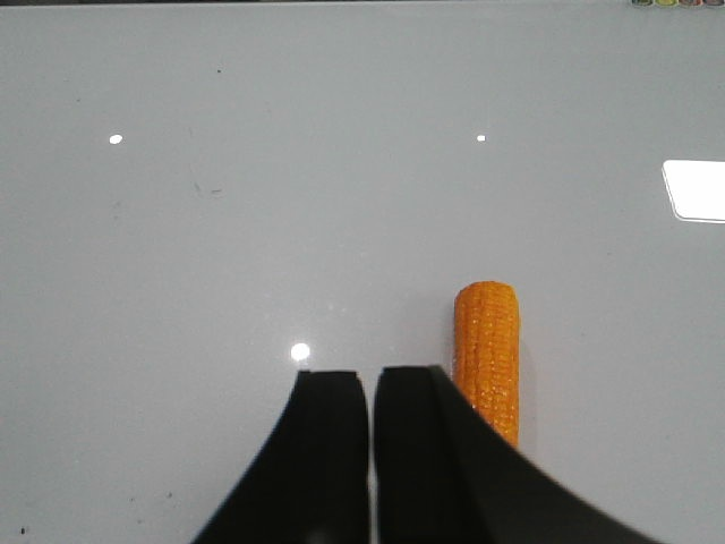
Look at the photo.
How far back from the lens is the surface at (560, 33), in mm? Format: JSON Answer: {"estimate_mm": 665}
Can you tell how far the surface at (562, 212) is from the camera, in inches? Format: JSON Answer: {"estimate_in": 18.7}
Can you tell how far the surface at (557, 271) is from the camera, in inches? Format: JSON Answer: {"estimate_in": 17.1}
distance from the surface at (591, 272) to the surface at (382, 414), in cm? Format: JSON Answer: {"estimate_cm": 37.7}
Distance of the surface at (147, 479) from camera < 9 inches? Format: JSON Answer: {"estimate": false}
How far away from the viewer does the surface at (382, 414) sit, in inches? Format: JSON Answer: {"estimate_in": 3.9}
